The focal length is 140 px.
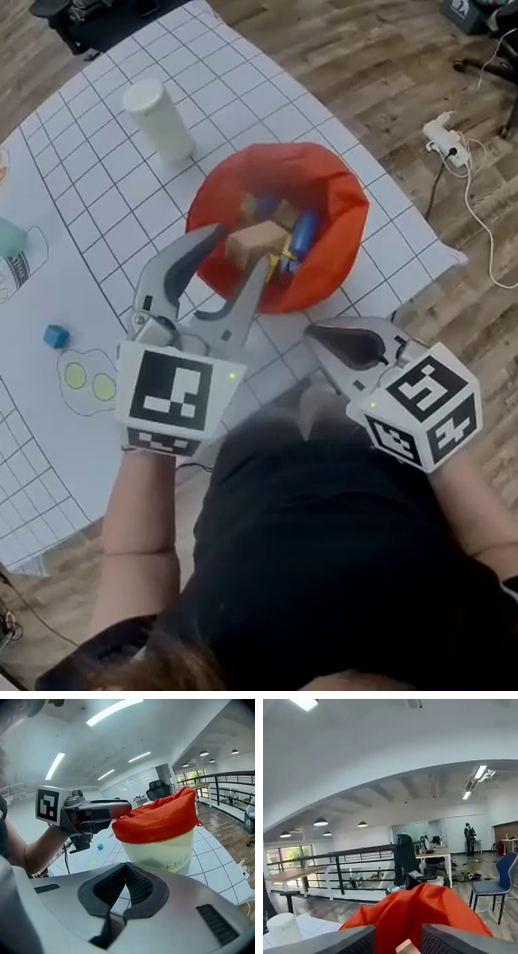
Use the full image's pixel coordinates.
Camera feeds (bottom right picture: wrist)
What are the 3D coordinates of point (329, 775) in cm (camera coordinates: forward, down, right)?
(260.3, -104.0, -118.9)

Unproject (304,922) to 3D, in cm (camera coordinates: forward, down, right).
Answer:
(44.3, 39.6, -38.6)

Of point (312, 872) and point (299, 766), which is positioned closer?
point (312, 872)

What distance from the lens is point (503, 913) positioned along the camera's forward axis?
53.68 inches

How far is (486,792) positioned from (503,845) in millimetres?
2339

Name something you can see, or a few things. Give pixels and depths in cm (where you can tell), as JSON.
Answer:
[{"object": "red bag", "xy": [419, 908], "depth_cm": 17.7}, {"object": "tan block", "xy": [407, 952]}]

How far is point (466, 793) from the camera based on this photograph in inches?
195.42

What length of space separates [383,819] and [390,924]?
525.5cm

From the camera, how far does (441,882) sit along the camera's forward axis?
1.52 metres

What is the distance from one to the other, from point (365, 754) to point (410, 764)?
83.1cm

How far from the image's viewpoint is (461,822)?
17.465ft

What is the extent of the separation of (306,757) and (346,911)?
3379 millimetres

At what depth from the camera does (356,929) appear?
82 millimetres

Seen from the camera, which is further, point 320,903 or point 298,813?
point 298,813

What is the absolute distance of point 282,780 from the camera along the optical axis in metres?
3.13

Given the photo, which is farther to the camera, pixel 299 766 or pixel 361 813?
pixel 361 813

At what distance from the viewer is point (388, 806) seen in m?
5.41

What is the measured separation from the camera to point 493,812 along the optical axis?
4.85 metres
